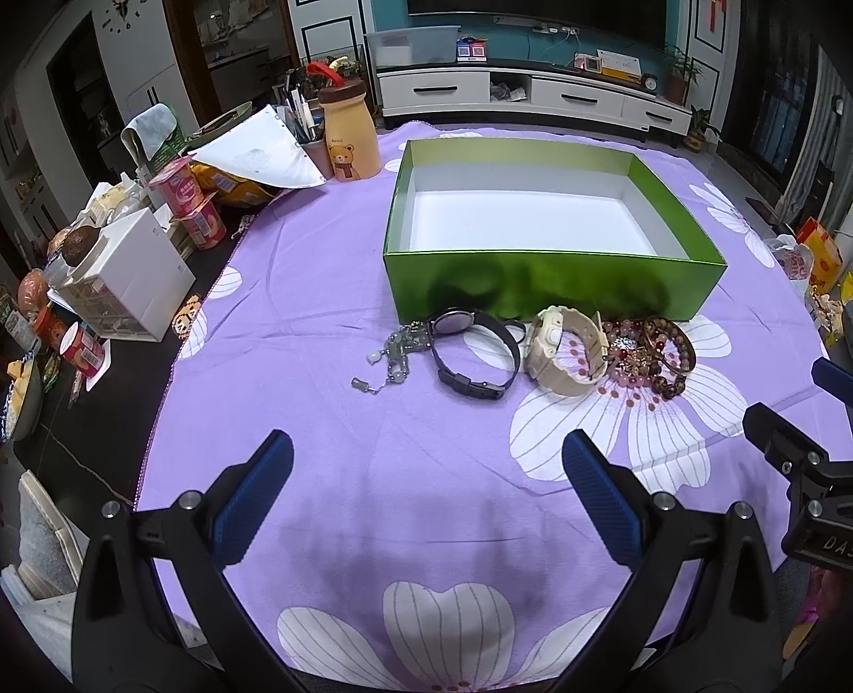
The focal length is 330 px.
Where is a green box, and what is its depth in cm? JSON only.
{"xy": [511, 227], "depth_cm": 32.0}
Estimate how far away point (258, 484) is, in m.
0.079
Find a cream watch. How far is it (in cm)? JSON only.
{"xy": [555, 321], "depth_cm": 19.9}
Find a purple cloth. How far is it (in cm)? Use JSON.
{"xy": [427, 547], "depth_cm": 16.5}
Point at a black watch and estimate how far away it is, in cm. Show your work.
Location: (454, 321)
Edges: (467, 396), (478, 310)
Size in pixels = √((478 − 467)² + (396 − 310)²) = 87 px
Real size ≈ 6.2 cm
Depth = focal length × real size / size in pixels = 330 × 6.2 / 87 = 23.5 cm
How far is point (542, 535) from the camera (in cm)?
16.2
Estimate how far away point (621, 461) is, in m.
0.180
